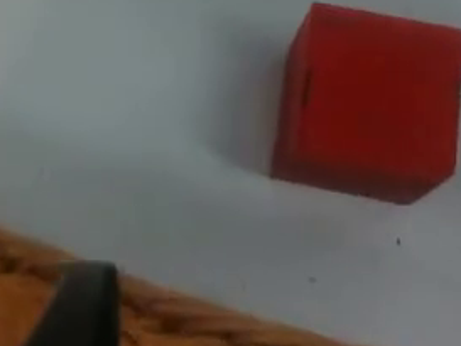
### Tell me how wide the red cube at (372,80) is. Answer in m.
The red cube at (372,80): about 0.056 m.

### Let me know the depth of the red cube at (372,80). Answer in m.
The camera is 0.323 m from the red cube at (372,80).

